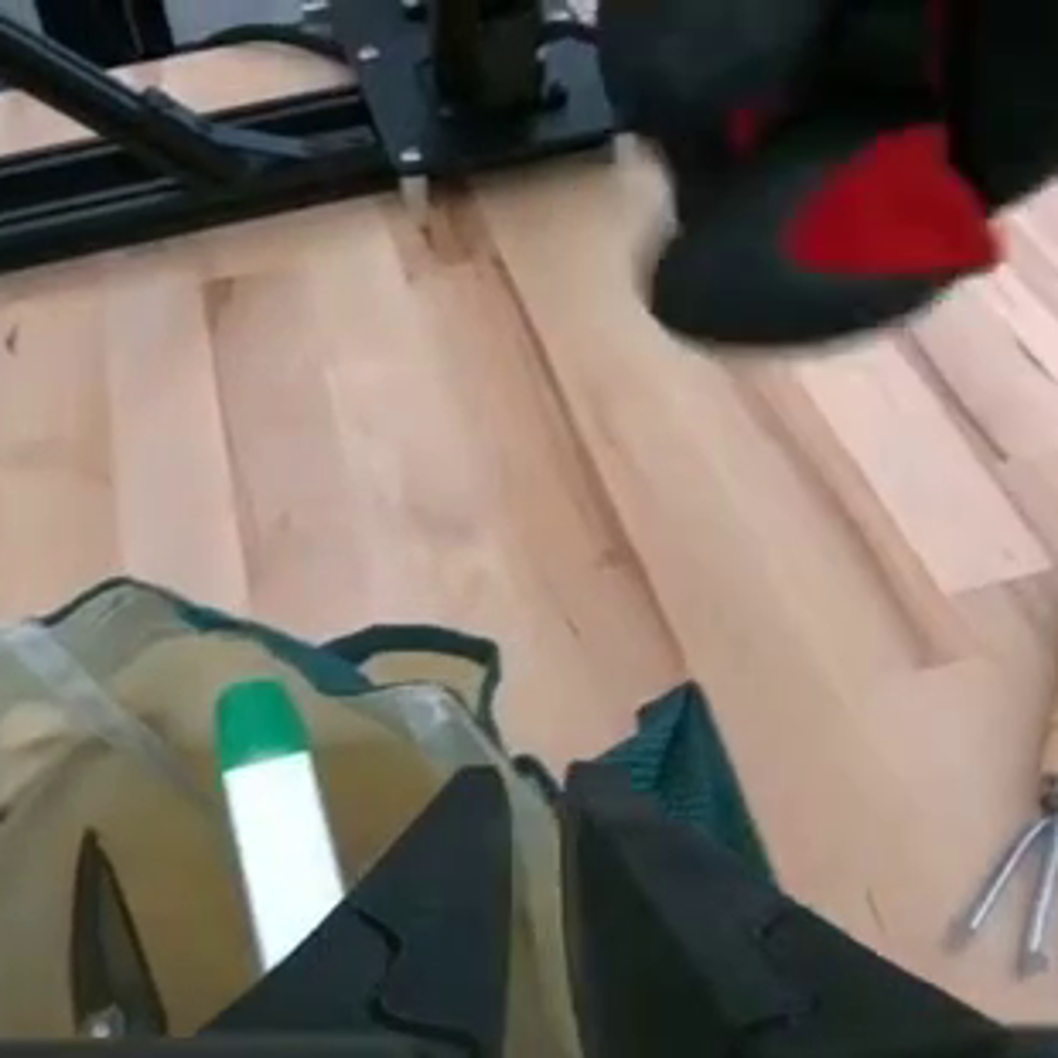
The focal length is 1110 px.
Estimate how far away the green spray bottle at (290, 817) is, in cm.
16.8
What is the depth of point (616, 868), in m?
0.084
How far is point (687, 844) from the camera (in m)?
0.086
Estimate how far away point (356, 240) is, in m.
0.529
